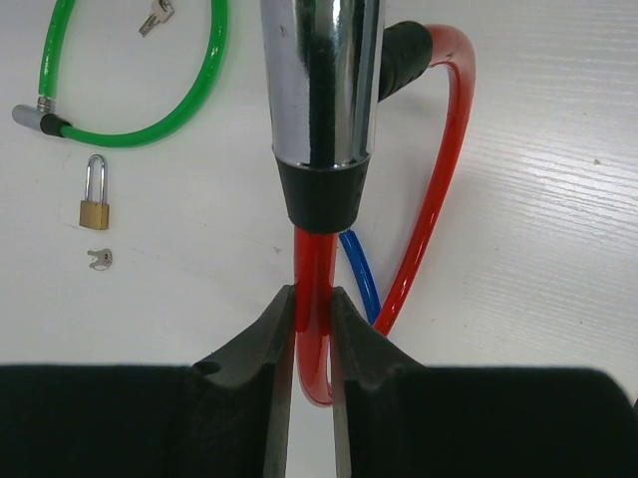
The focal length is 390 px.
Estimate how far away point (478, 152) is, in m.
0.257
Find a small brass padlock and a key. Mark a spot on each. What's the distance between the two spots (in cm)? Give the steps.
Small brass padlock: at (94, 213), depth ≈ 37.9 cm
Key: at (162, 17), depth ≈ 32.9 cm
Gap in the image plane ≈ 18.7 cm
Depth gap = 37.9 - 32.9 = 5.0 cm
Distance = √(gap in the image plane² + depth gap²) = √(18.7² + 5.0²) = 19.4 cm
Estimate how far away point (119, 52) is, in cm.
35.5
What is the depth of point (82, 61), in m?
0.373
